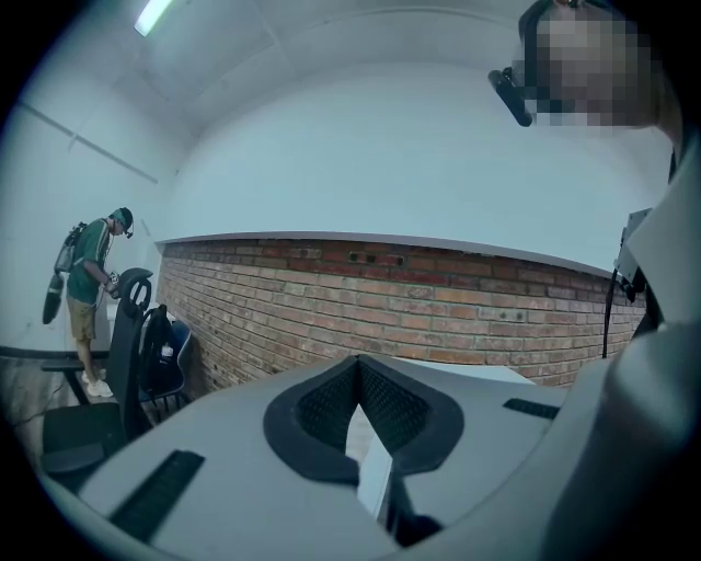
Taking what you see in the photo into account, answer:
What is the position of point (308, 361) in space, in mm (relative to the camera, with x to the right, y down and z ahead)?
(-196, 372, 681)

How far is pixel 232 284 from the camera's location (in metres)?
0.872

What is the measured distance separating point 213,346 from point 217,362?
10.4 centimetres

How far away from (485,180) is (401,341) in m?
0.732

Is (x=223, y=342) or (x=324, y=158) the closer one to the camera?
(x=324, y=158)

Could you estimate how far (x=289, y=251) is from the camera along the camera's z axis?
803 mm

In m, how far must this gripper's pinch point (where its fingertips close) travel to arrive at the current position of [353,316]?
0.572

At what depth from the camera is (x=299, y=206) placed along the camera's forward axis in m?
0.664

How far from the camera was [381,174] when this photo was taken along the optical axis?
59.7 centimetres

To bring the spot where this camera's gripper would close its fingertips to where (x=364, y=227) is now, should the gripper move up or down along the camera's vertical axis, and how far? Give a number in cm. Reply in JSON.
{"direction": "up", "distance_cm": 23.6}

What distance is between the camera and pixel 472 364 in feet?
1.722

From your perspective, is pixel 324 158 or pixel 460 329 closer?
pixel 460 329

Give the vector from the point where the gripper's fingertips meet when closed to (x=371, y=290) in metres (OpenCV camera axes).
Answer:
(0.073, -0.001, 0.562)

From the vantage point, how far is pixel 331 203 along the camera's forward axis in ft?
2.060

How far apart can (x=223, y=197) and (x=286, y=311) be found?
2.801ft

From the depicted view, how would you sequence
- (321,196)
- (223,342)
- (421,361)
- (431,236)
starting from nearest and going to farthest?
(431,236)
(421,361)
(321,196)
(223,342)

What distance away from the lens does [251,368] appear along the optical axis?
2.443 feet

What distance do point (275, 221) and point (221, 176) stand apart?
2.676ft

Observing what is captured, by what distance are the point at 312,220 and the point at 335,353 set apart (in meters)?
0.557

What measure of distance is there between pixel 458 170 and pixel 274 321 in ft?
3.478

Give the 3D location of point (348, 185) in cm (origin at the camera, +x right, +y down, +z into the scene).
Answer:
(-1.3, -37.8, 62.3)

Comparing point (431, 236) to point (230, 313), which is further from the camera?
point (230, 313)

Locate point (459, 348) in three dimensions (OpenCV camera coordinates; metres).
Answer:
(0.419, 0.277, 0.550)

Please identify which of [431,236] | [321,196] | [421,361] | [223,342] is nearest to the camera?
[431,236]

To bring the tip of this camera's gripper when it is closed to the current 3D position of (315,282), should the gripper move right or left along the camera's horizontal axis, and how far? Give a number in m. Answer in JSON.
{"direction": "left", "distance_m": 0.172}

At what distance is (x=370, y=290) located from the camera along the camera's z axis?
0.674 meters

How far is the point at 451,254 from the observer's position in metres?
0.618
